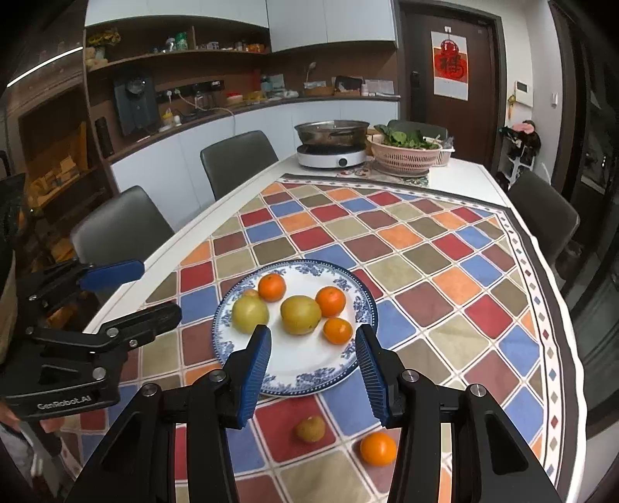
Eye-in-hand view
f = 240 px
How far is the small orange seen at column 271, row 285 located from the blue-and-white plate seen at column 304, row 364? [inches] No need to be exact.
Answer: 5
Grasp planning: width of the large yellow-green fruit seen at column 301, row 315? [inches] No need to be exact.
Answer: 2
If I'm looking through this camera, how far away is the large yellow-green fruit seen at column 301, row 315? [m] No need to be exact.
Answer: 0.27
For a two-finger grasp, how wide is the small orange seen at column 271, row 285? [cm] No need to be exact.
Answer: 4
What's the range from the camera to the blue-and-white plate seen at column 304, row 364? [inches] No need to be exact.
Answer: 10
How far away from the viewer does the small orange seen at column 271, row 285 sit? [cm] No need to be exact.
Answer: 32
